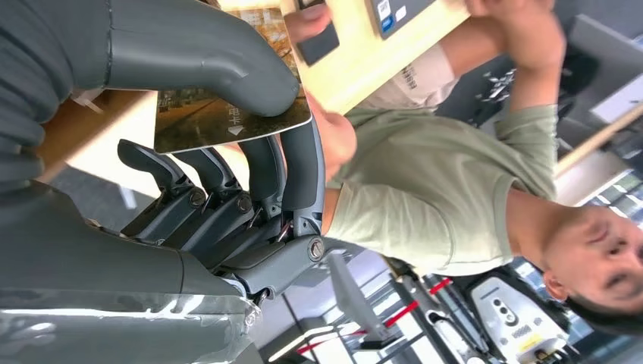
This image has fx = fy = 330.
the surface at 546,180 z-depth: 602 mm
camera-to-surface at 445,236 distance: 534 mm
camera-to-surface at 492,158 distance: 608 mm
